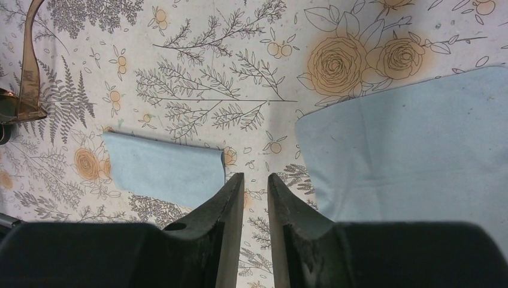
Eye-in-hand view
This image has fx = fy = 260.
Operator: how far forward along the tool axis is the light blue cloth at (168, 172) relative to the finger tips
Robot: 6.4 cm.
